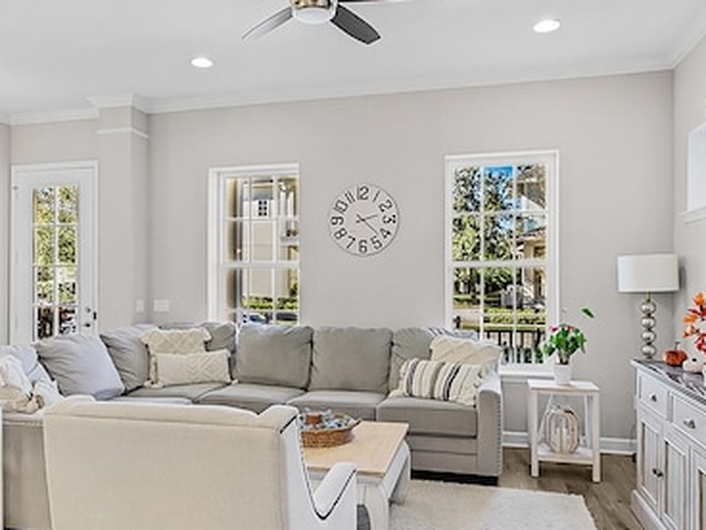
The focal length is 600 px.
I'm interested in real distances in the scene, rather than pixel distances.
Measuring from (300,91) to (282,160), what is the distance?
60 cm

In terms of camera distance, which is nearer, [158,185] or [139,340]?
[139,340]

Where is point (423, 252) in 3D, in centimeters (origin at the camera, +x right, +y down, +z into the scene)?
(57, -9, 492)

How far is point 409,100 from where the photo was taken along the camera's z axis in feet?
16.4

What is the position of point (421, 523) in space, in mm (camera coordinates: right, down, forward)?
(357, 1369, 3117)

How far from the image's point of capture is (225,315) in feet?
18.0

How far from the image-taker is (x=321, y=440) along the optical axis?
291 centimetres

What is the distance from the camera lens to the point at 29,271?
5788 mm

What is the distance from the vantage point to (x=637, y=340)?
4.52 meters

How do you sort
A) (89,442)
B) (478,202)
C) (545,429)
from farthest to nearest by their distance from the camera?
(478,202)
(545,429)
(89,442)

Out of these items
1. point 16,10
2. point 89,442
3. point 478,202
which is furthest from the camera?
point 478,202

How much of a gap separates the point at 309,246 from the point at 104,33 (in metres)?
2.22

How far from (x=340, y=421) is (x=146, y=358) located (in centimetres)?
210

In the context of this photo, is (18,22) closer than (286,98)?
Yes

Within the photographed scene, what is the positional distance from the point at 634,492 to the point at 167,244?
4.18 m

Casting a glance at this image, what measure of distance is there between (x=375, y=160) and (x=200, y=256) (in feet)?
5.89

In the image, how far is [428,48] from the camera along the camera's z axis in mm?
4298

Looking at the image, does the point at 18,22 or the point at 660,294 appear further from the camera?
the point at 660,294

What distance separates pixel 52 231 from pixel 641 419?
5277mm

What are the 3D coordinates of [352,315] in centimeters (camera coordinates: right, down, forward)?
(-1, 44, 503)

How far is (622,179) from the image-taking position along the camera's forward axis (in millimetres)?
4597

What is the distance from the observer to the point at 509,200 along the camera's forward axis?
4.94 m

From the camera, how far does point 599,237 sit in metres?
4.63
